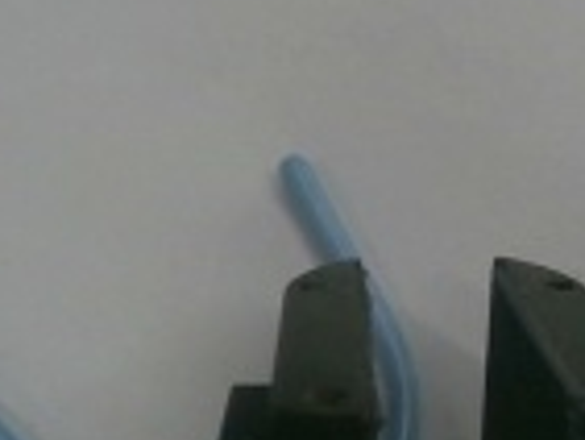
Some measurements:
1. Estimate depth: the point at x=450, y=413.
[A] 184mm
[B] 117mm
[B] 117mm
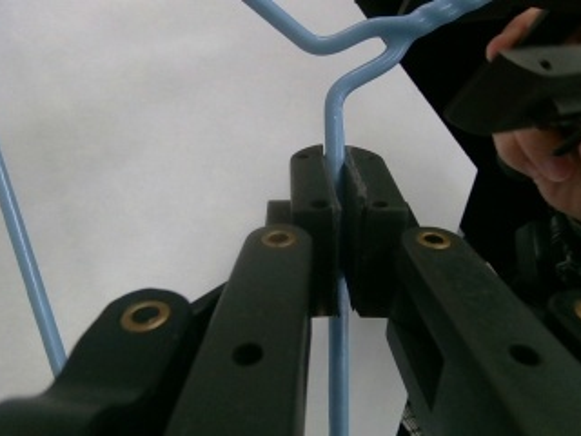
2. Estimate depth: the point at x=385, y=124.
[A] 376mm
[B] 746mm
[A] 376mm
